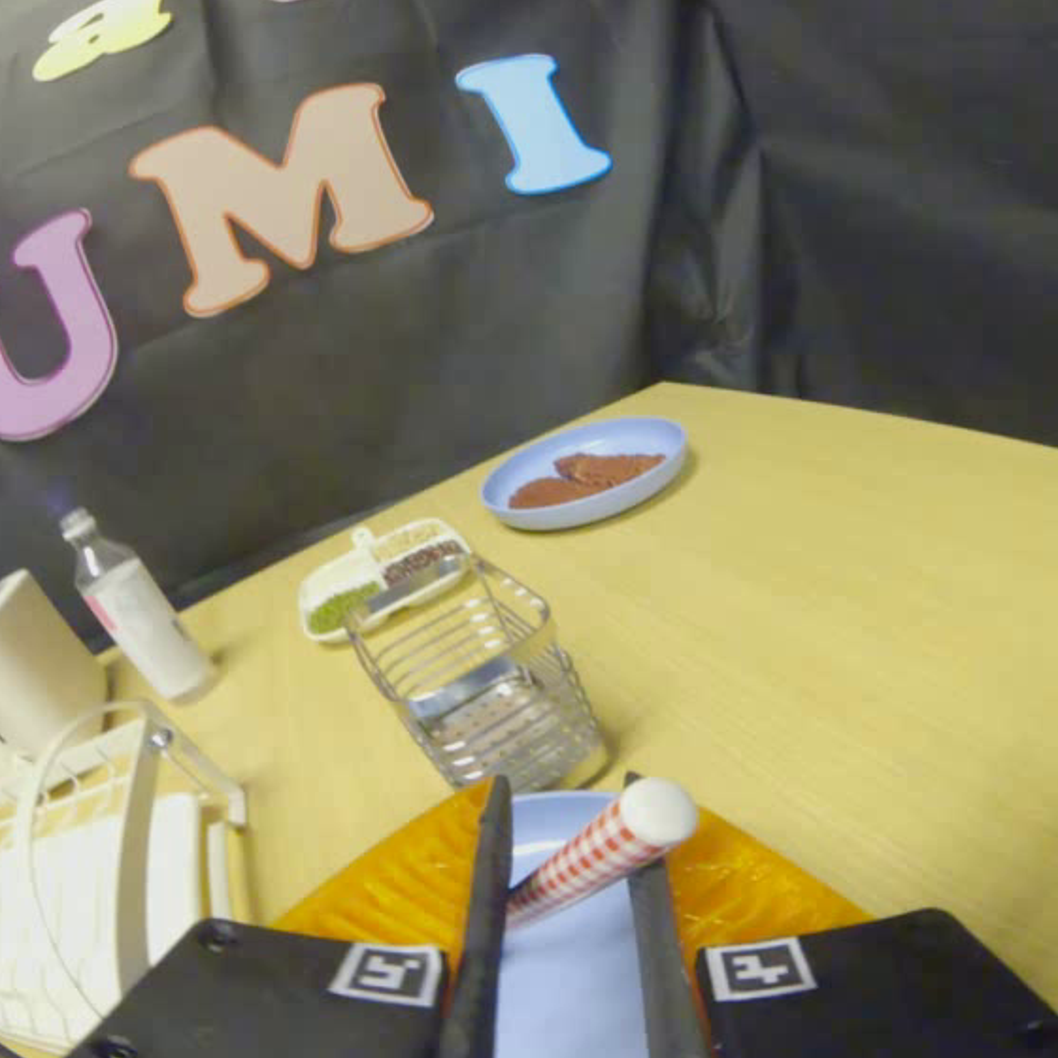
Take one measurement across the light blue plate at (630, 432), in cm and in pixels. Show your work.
Physical size: about 20.7 cm
Edge pixels: (483, 505), (685, 444)
Size in the image = sqrt((685 - 483)^2 + (505 - 444)^2) = 211 px
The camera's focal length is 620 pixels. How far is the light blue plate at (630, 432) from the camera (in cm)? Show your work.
Distance from the camera = focal length * physical size / size in the image = 620 * 20.7 / 211 = 60.8 cm
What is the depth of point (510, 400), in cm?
89.1
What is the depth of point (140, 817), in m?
0.212
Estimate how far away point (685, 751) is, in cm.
28.1
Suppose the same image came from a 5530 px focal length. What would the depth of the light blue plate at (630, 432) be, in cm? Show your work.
Distance from the camera = focal length * physical size / size in the image = 5530 * 20.7 / 211 = 542.5 cm
